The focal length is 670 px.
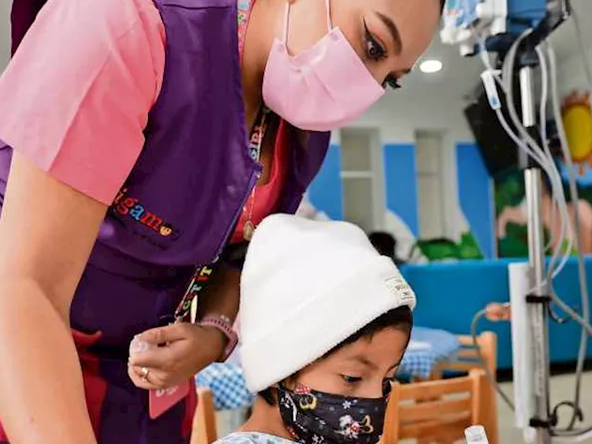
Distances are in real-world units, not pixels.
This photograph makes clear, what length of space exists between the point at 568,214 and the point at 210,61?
4.10 ft

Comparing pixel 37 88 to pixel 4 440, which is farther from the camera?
pixel 4 440

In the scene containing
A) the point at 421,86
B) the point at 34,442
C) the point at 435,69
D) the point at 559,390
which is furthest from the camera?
the point at 421,86

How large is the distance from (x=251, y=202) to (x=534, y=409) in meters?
1.20

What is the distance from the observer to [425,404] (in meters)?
1.96

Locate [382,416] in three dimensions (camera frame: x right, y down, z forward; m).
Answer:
(0.11, 0.23, 0.80)

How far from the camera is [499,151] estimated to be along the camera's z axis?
706 centimetres

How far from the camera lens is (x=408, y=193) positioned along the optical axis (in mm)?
7480

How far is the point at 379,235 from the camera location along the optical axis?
4961 mm

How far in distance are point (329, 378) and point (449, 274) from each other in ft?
14.4

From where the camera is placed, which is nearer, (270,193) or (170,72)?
(170,72)

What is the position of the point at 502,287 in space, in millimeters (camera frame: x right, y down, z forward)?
(1599, 503, 5076)

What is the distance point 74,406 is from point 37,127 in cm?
23

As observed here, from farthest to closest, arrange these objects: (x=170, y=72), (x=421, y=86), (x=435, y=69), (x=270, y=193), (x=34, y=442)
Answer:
(x=421, y=86) → (x=435, y=69) → (x=270, y=193) → (x=170, y=72) → (x=34, y=442)

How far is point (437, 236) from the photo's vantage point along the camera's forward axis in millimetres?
7442

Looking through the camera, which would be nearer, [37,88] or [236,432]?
[37,88]

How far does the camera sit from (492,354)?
2.59 metres

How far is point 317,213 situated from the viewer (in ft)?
20.5

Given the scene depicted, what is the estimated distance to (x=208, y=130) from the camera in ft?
2.51

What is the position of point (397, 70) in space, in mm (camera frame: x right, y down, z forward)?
(131, -192, 859)

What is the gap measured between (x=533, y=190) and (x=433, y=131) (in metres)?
5.92

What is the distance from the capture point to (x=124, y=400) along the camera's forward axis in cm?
85

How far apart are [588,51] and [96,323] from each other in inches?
244
